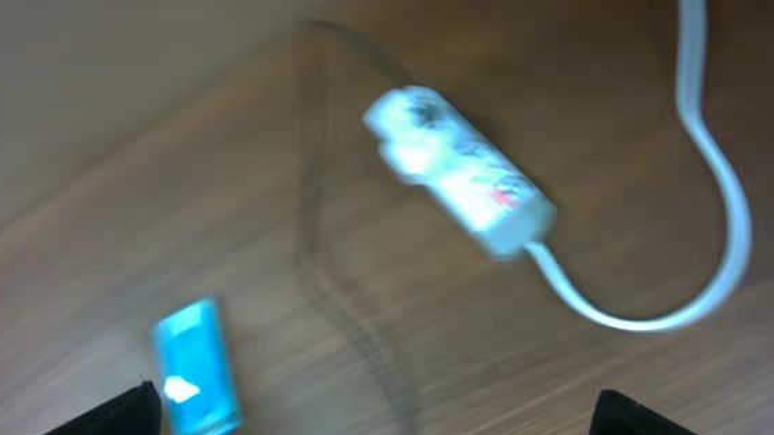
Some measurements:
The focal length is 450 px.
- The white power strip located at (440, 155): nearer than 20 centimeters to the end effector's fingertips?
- no
